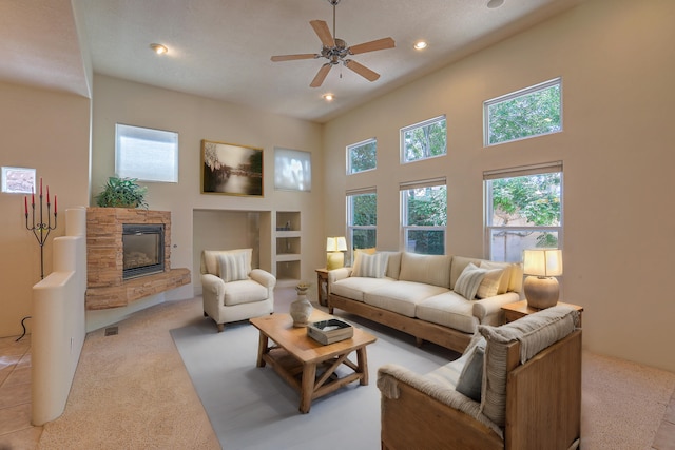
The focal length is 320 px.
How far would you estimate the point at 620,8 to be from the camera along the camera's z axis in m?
2.93

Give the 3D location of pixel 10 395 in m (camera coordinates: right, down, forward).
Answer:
(-2.51, 1.31, 2.43)

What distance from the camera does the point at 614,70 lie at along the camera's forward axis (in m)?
2.97

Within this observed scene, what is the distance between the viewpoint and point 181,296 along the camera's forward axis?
5344 mm

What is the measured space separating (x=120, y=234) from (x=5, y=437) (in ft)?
8.01

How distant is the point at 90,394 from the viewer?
2.45 metres

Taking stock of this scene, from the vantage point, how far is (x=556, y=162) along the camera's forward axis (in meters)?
3.34

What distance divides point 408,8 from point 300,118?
374 cm

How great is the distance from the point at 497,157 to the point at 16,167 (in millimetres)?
5633

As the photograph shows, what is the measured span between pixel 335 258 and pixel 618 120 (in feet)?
12.1

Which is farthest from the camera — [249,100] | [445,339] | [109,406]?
[249,100]

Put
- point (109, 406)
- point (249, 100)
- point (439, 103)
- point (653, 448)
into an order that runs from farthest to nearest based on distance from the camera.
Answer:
1. point (249, 100)
2. point (439, 103)
3. point (109, 406)
4. point (653, 448)

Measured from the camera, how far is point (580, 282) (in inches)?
125

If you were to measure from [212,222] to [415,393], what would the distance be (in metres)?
5.46

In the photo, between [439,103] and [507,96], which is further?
[439,103]

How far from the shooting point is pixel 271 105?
5887 millimetres

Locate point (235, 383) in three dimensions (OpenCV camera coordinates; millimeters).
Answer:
(-846, 1316, 2629)

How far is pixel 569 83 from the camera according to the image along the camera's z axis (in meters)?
3.25

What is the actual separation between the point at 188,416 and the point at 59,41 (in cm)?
328

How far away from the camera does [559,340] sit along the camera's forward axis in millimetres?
1571

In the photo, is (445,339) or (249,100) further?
(249,100)

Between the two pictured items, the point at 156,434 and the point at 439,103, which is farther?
the point at 439,103

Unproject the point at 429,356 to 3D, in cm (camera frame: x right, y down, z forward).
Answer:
(91, 129, 311)
